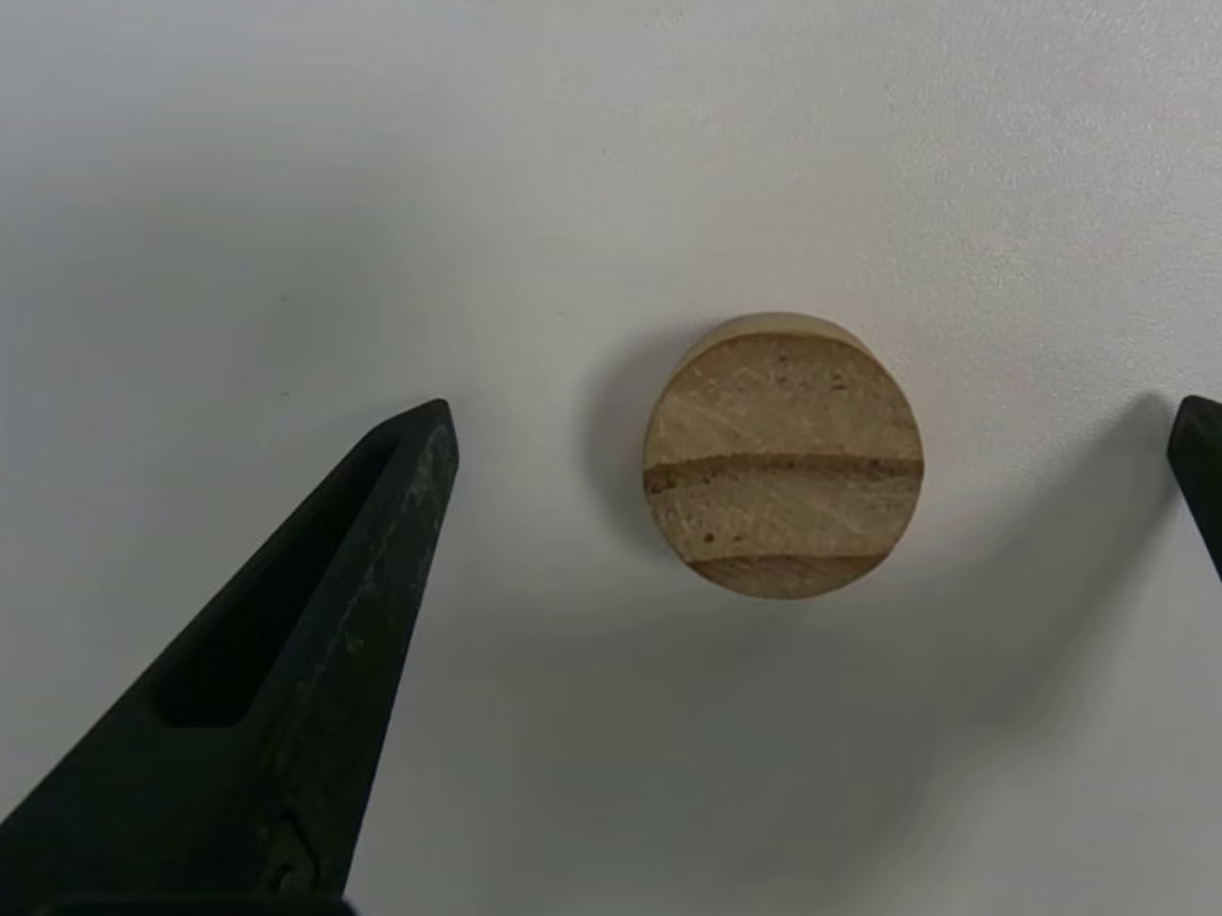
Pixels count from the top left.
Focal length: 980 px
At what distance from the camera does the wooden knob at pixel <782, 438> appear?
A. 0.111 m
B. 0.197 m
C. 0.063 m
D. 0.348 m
A.

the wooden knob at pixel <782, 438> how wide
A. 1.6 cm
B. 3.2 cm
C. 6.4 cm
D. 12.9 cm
B.

